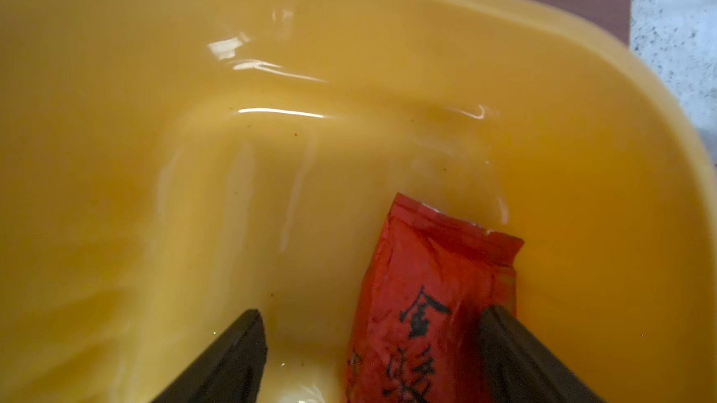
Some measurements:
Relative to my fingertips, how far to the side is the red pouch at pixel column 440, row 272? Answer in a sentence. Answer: The left/right displacement of the red pouch at pixel column 440, row 272 relative to the tool tip is 0.9 in right.
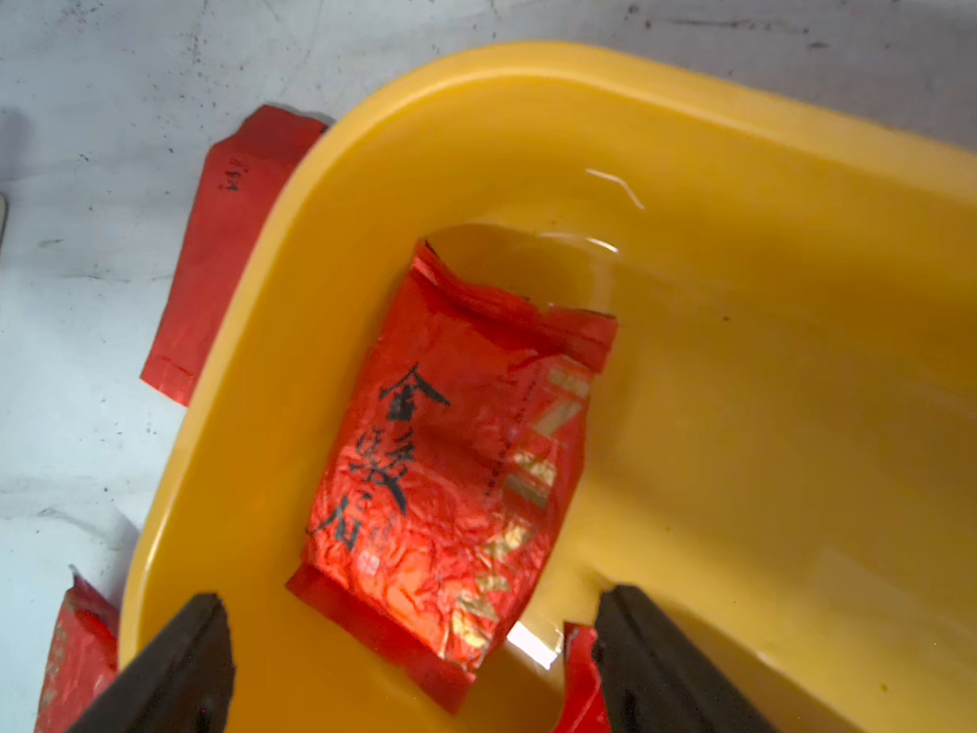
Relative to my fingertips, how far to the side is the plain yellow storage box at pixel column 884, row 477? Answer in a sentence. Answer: The left/right displacement of the plain yellow storage box at pixel column 884, row 477 relative to the tool tip is 3.9 in right.
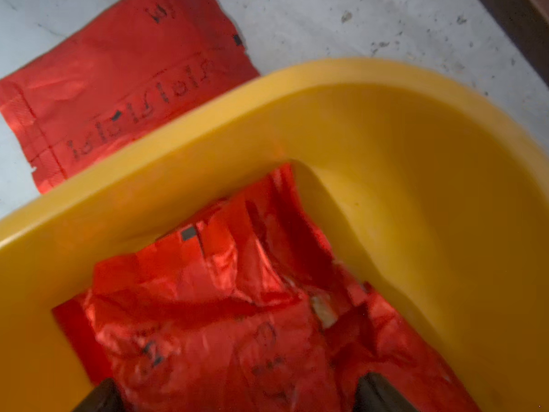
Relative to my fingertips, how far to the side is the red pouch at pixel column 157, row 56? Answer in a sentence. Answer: The left/right displacement of the red pouch at pixel column 157, row 56 relative to the tool tip is 1.3 in left.
